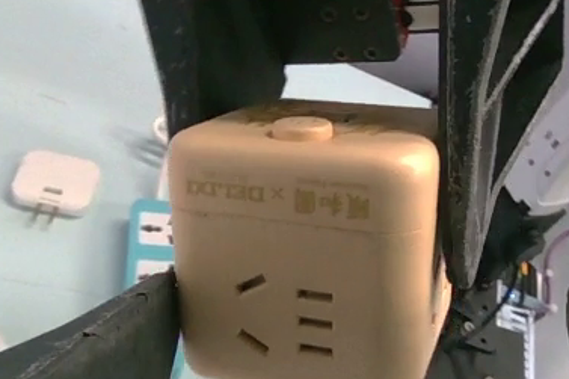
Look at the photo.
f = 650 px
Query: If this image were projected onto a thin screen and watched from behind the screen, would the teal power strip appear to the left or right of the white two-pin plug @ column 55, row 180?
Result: left
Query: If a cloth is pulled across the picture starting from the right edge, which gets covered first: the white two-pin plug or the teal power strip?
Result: the teal power strip
